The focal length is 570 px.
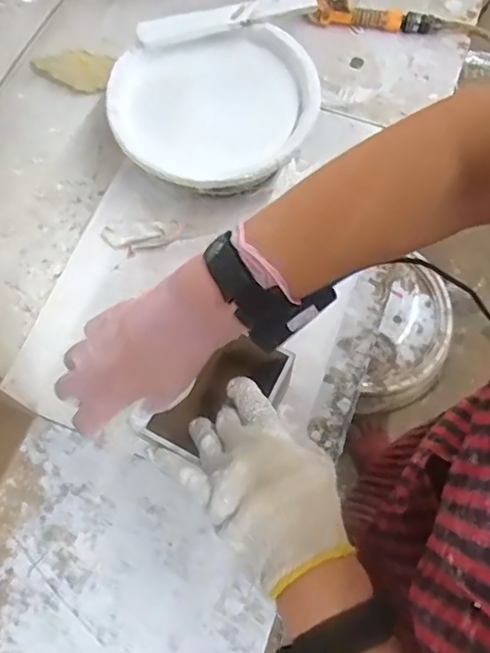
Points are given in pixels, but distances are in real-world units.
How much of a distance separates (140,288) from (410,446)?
1.225 ft

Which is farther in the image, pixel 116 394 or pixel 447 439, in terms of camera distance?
pixel 447 439

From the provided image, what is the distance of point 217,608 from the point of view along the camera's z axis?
0.505 meters

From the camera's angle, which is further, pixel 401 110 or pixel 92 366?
pixel 401 110

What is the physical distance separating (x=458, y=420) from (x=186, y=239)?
12.98 inches

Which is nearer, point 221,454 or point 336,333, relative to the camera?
point 221,454

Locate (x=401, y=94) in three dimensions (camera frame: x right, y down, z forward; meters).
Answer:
(0.196, -0.290, 0.703)

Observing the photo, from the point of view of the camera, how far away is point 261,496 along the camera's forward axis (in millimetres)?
384

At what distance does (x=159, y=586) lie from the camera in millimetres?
511

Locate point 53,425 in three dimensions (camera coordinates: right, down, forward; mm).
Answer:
(-186, 95, 557)

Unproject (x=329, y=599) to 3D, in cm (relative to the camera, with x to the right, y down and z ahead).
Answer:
(5.0, 16.2, 34.6)

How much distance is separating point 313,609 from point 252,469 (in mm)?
91

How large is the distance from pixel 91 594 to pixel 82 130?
510mm

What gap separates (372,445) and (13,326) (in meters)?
0.850

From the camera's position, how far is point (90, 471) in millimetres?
545

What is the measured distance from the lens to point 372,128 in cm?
66.6

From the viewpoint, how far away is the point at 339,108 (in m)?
0.689

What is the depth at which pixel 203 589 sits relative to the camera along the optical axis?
1.671 ft

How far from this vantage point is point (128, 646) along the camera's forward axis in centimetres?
49.5

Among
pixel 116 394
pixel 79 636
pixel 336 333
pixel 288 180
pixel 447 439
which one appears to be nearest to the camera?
pixel 116 394

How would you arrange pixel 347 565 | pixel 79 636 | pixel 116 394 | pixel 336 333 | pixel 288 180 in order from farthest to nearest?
pixel 288 180 → pixel 336 333 → pixel 79 636 → pixel 116 394 → pixel 347 565

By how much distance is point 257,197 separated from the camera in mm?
645

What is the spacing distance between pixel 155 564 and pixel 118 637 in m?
0.063
